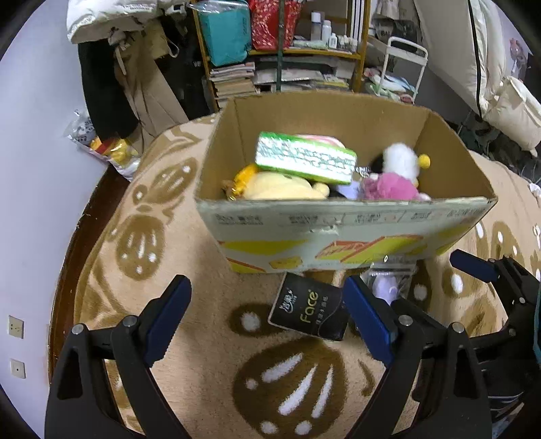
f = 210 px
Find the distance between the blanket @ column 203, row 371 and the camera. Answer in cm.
15.3 centimeters

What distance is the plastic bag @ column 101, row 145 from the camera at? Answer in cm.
64.4 centimeters

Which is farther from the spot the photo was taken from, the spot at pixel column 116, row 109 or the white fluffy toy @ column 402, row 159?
the spot at pixel column 116, row 109

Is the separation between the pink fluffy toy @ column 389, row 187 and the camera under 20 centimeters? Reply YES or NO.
YES

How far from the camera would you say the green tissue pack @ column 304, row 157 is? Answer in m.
0.145 meters

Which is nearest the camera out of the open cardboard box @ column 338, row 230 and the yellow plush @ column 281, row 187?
the open cardboard box

